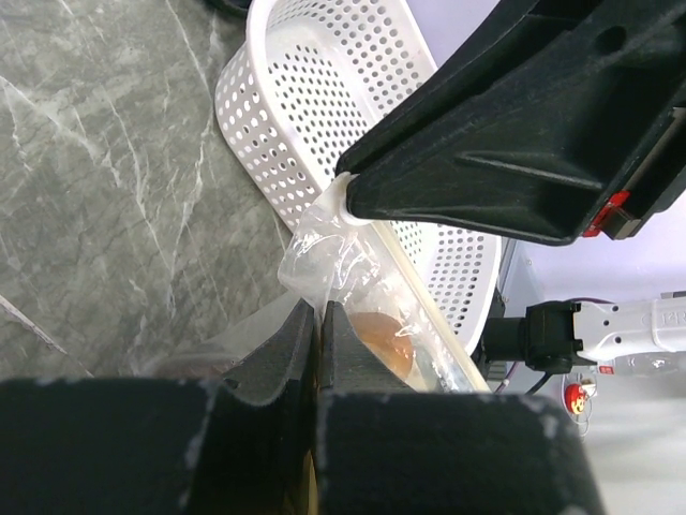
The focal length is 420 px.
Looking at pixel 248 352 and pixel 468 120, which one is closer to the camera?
pixel 468 120

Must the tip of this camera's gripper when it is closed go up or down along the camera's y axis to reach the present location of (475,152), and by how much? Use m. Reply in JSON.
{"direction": "up", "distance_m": 0.050}

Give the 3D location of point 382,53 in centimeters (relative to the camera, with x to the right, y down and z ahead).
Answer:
(4.1, -21.1, 42.5)

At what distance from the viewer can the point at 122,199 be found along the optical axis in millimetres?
263

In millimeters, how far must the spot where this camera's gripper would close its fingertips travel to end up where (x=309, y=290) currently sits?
14

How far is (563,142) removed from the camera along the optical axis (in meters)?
0.130

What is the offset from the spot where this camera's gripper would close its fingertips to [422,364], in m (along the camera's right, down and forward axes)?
(0.035, 0.020, 0.003)

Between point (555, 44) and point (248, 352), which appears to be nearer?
point (555, 44)

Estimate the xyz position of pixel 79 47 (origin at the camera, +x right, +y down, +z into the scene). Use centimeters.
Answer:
(-16.1, -13.1, 25.5)

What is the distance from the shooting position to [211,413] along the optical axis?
0.119 feet

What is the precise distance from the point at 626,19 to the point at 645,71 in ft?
0.067

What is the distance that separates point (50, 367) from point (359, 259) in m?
0.190

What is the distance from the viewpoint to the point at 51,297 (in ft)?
0.750

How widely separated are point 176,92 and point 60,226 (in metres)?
0.127

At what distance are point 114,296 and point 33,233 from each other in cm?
5.4

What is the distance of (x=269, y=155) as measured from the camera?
0.958ft

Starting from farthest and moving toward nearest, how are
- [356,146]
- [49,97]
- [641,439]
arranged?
1. [641,439]
2. [49,97]
3. [356,146]

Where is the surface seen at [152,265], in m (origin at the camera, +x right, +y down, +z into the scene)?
(-0.123, 0.003, 0.273)

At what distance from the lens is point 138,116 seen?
0.911 ft

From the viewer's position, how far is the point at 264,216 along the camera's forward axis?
13.66 inches

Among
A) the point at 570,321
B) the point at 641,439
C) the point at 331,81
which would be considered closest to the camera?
the point at 331,81

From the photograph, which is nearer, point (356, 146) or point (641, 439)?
point (356, 146)

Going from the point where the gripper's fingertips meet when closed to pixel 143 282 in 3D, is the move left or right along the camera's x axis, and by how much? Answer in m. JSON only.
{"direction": "left", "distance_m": 0.121}

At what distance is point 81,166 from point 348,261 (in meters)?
0.196

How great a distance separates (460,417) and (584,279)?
0.932m

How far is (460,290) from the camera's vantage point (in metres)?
0.470

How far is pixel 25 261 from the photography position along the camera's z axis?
22.2 centimetres
